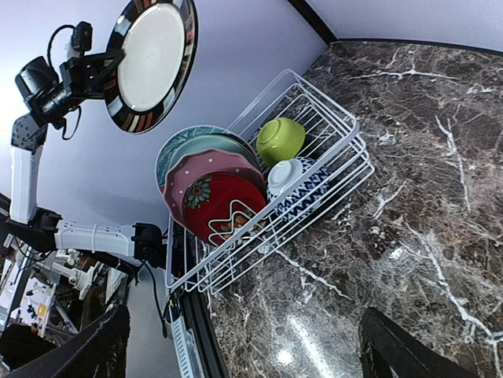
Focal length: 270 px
Input: What advance is still needed to bring the fingertips level with the blue-white bowl seen at <287, 171> in centimeters?
Output: around 32.0 centimeters
Input: Left of the end effector or right of it, where's the lime-green bowl seen at <281, 137>?
Output: right
Input: Left of the end effector or right of it, where's the blue-white bowl seen at <287, 171>?
Output: right
Input: I need to know whether the plate seen at <208, 197> is less than 30 centimeters from the hand's fingertips. Answer yes or no.
Output: no
Input: In the direction the fingers point, how far is the lime-green bowl seen at <281, 137> ahead of the jaws in centimeters?
Output: around 43.7 centimeters
